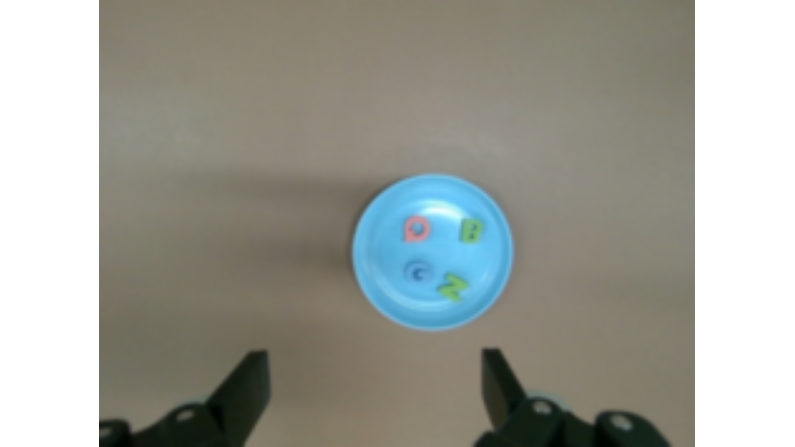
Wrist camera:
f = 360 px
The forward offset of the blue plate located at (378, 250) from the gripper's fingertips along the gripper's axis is 30.1 cm.
